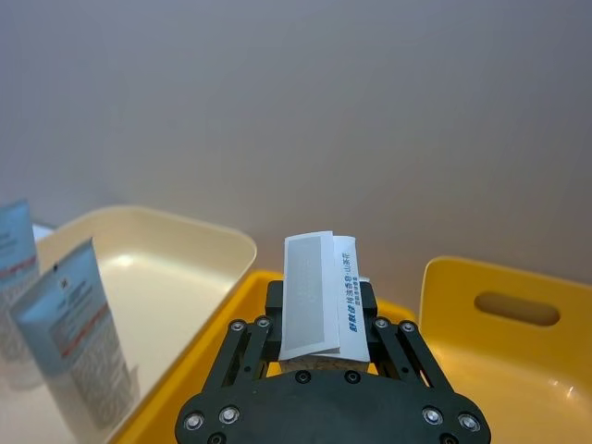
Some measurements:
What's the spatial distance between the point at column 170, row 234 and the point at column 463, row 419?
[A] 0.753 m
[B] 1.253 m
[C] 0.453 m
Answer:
C
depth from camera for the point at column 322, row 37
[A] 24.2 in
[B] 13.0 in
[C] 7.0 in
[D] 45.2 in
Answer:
B
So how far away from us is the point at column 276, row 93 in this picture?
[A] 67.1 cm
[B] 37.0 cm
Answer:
B
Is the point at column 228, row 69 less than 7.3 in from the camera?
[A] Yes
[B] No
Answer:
B
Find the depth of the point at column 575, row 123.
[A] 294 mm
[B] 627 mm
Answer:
A
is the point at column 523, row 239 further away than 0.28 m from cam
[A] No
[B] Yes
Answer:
B
